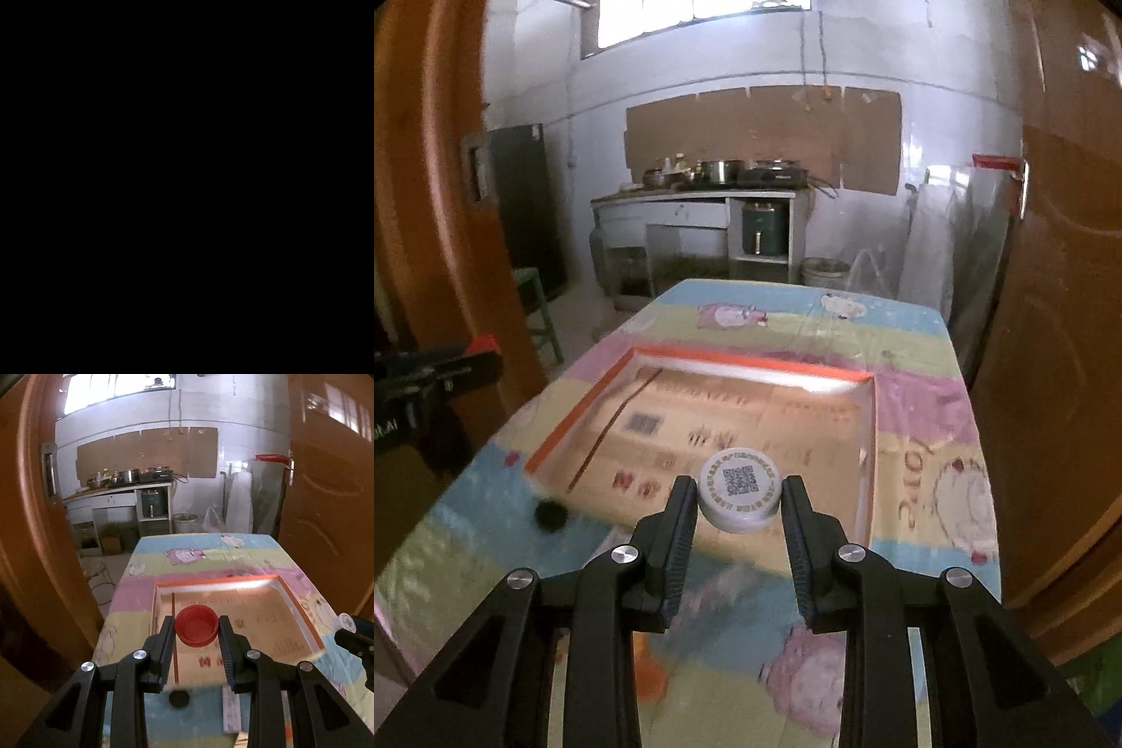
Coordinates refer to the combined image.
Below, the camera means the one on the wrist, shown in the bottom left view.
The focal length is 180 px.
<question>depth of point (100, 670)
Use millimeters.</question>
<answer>63 millimeters</answer>
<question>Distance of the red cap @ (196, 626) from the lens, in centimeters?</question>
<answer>11.3 centimeters</answer>
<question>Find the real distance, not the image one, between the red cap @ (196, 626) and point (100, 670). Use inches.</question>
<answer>2.7 inches</answer>
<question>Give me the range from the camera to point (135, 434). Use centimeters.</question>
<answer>163.9 centimeters</answer>
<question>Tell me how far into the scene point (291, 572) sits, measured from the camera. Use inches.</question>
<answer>18.2 inches</answer>
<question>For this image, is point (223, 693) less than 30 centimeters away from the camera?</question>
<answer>yes</answer>
